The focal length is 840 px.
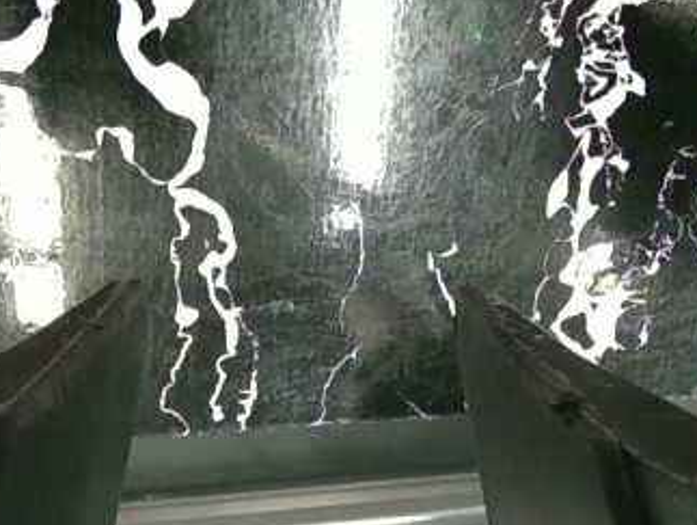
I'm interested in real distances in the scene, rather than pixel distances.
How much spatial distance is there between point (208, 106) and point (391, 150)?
5.7 centimetres

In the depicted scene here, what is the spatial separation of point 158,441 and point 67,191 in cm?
9.1

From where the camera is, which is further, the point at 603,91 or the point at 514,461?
the point at 603,91

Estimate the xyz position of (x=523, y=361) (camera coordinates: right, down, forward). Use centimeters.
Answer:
(2.3, 1.3, 11.3)

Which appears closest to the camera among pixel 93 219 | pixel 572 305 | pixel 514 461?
pixel 514 461

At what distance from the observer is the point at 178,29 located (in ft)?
0.731

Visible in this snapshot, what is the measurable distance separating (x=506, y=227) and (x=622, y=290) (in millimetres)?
55

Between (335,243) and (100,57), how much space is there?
0.090 metres

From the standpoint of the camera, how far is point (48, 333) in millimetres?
116

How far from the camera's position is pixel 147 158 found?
23.6 cm

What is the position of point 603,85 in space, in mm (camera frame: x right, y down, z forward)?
(80, -56, 264)

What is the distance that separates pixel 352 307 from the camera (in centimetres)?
27.4

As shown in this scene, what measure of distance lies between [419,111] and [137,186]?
0.283 feet

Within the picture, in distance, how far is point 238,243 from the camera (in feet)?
0.833

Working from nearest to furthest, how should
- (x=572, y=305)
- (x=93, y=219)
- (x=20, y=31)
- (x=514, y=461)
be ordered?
(x=514, y=461) < (x=20, y=31) < (x=93, y=219) < (x=572, y=305)

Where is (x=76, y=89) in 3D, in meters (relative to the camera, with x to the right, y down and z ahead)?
(-0.074, -0.047, 0.222)

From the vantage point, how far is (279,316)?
268 mm

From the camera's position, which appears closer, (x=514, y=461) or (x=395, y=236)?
(x=514, y=461)

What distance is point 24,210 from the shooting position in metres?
0.233

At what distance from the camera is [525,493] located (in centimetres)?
11.2

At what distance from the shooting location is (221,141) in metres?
0.239

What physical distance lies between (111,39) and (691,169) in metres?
0.193

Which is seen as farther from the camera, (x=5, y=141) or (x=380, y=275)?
(x=380, y=275)
